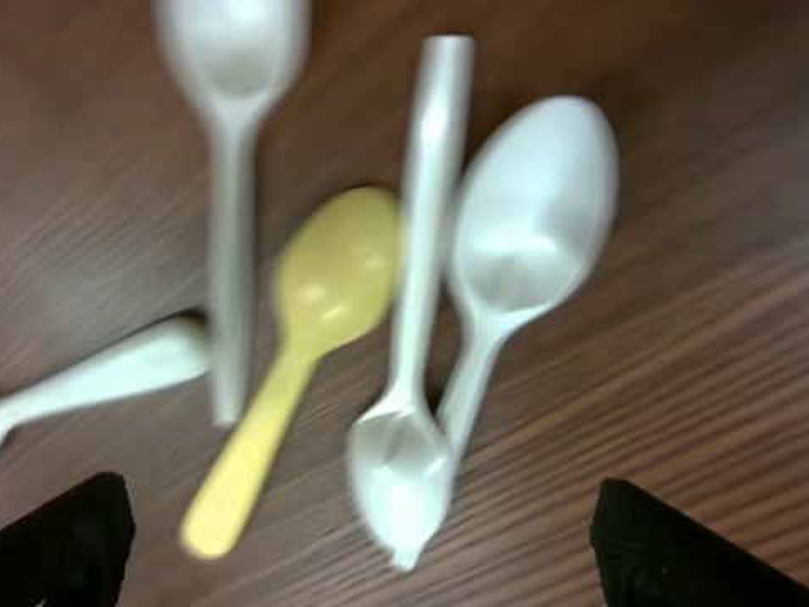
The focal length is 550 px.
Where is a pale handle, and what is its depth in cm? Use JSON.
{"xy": [218, 515], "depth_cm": 20.6}
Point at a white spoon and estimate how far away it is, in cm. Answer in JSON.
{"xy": [233, 41], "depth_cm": 14.8}
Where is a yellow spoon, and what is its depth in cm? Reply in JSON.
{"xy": [341, 255], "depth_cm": 15.7}
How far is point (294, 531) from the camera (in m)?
0.208
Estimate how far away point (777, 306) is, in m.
0.145
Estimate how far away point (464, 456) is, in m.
0.182
